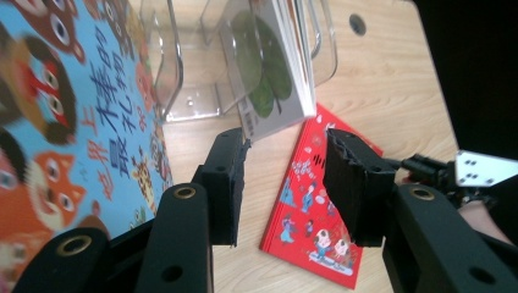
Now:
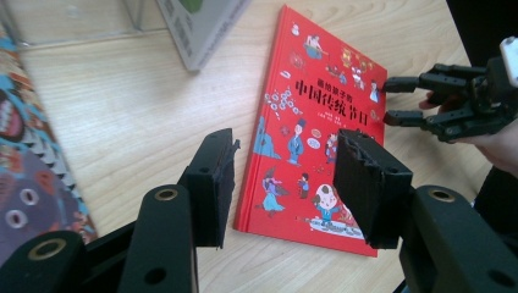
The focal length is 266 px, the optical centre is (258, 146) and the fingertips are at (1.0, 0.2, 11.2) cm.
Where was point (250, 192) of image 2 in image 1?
[273, 226]
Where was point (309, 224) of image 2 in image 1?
[309, 255]
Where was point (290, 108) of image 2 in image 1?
[307, 173]
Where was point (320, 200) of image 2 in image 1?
[319, 240]
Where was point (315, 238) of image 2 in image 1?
[311, 266]
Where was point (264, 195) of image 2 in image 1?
[282, 230]
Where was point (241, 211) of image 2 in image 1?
[266, 238]
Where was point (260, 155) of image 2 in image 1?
[283, 203]
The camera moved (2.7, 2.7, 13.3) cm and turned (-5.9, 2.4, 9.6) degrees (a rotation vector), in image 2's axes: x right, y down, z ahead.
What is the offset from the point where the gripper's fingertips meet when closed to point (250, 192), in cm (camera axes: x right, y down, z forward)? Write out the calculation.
Match in image 1: (273, 226)
Lens distortion: small
With the camera's turn undone = (273, 226) rotated by (5.9, -2.4, -9.6) degrees = (272, 194)
Parallax in x = 272 - 250 = 22 px
Pixels from centre = 272 - 258 = 14 px
Depth = (focal length * move right - pixels from centre * move ahead) / parallax = (266 * 2.7 - 14 * 13.3) / 22 = (718.2 - 186.2) / 22 = 532 / 22 = 24.2 cm
Right of the camera = (x - centre x) * depth / focal length = (250 - 258) * 24.2 / 266 = -0.7 cm
Down from the camera = (y - centre y) * depth / focal length = (192 - 146) * 24.2 / 266 = 4.2 cm
From the fingertips = (right, down, depth) - fingertips = (-0.7, 4.2, 24.2) - (1.0, 0.2, 11.2) = (-1.7, 4.0, 13.0) cm
Between the fingers? no
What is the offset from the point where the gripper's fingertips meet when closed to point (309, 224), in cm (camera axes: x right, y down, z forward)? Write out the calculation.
Match in image 1: (309, 255)
Lens distortion: small
With the camera's turn undone = (309, 255) rotated by (5.9, -2.4, -9.6) degrees = (311, 215)
Parallax in y = 215 - 224 = -9 px, too small to triangulate
Depth by eye ≈ 25.7 cm
Right of the camera = (x - centre x) * depth / focal length = (309 - 258) * 25.7 / 266 = 4.9 cm
Down from the camera = (y - centre y) * depth / focal length = (224 - 146) * 25.7 / 266 = 7.5 cm
From the fingertips = (right, down, depth) - fingertips = (4.9, 7.5, 25.7) - (1.0, 0.2, 11.2) = (3.9, 7.3, 14.5) cm
Between the fingers? no
